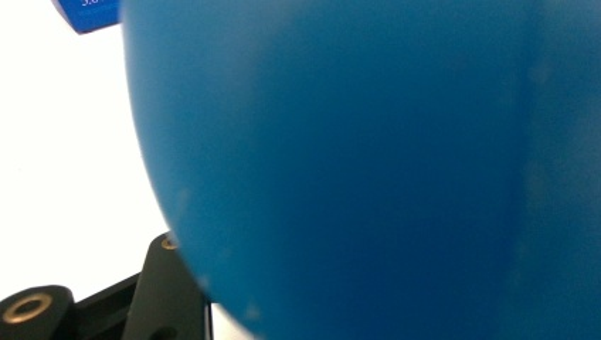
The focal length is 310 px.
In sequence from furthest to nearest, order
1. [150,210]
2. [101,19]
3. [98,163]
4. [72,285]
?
1. [101,19]
2. [98,163]
3. [150,210]
4. [72,285]

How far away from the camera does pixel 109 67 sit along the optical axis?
30.0 centimetres

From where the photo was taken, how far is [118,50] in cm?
32.1

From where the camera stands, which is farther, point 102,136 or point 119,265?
point 102,136

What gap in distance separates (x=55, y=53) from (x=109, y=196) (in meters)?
0.225

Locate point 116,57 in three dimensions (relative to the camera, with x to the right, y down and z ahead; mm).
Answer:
(-187, -115, 312)

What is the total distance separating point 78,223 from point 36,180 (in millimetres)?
56

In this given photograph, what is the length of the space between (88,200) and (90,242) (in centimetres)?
3.3

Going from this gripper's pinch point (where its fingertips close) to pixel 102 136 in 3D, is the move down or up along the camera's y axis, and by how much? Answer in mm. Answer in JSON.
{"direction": "up", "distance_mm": 32}

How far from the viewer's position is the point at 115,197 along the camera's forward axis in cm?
20.0

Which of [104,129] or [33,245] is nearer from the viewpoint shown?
[33,245]

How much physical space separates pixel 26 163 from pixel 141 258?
128mm

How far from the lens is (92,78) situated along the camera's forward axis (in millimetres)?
288

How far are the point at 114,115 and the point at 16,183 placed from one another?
81 mm

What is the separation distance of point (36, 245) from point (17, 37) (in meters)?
0.298

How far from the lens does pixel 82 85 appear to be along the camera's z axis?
0.921 feet

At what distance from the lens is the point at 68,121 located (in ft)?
0.818

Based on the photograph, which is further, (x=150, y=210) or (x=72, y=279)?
(x=150, y=210)

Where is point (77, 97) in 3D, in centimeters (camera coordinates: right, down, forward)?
(-19.6, -6.4, 26.9)

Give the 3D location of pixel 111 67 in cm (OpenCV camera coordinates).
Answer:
(-18.5, -10.1, 30.0)

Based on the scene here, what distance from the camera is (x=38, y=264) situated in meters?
0.171

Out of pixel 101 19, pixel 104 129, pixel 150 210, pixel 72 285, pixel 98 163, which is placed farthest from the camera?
pixel 101 19

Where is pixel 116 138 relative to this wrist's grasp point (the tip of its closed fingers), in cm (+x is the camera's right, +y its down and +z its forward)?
(-15.0, -3.1, 12.4)

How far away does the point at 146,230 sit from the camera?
0.185m

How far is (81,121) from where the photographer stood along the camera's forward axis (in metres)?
0.249

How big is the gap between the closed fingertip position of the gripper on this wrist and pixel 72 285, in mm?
150
